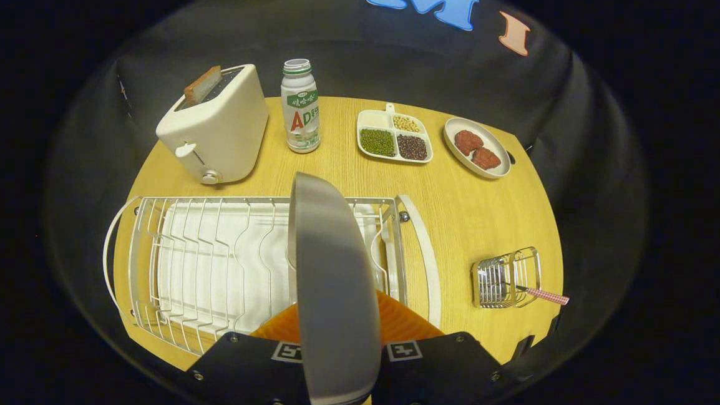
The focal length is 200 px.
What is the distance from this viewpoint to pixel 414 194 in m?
0.358

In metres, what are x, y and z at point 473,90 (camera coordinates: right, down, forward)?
(0.346, -0.389, 0.453)

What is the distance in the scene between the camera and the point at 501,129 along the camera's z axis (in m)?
0.571

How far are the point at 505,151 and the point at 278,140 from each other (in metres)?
0.561

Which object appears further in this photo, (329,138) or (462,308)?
(329,138)

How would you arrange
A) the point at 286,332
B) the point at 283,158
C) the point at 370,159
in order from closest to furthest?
the point at 286,332 < the point at 283,158 < the point at 370,159

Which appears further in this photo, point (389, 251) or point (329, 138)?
point (329, 138)

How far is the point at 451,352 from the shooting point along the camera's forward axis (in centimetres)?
5.2

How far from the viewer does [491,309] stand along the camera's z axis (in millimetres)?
263

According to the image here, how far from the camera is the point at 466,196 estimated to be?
377mm

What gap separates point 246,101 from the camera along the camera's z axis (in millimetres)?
246

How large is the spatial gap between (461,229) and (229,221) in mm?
390

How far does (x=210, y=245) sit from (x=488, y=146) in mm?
673

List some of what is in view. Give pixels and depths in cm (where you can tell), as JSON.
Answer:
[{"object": "round wooden table", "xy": [463, 209], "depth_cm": 36.1}, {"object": "oval dish", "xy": [476, 148], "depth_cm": 43.9}, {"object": "capless plastic bottle", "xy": [301, 107], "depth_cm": 25.3}, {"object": "cream toaster", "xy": [219, 128], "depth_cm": 19.6}, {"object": "spoon", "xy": [543, 296]}, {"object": "small wire basket", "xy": [506, 278]}]

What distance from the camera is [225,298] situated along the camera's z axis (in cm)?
21.2

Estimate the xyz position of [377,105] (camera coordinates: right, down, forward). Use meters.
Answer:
(0.049, -0.292, 0.477)

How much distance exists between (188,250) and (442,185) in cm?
47.7

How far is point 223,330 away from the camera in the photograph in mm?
187
